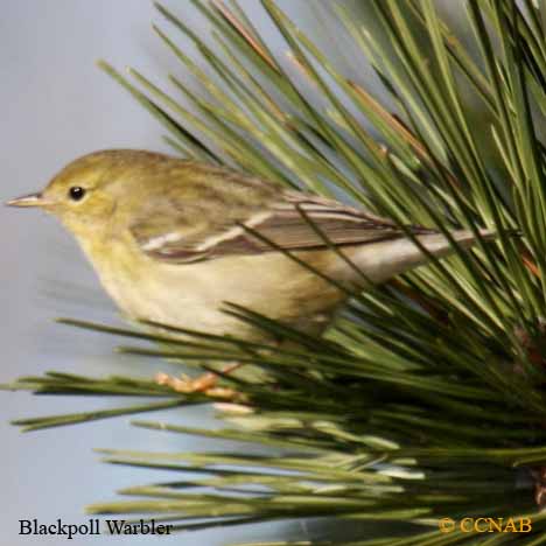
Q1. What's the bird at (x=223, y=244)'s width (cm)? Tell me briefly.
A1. Around 5.9 cm across.

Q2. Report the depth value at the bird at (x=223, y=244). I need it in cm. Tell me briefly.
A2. 41.7 cm from the camera.

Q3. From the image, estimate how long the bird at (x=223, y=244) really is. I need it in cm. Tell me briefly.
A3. around 12.8 cm

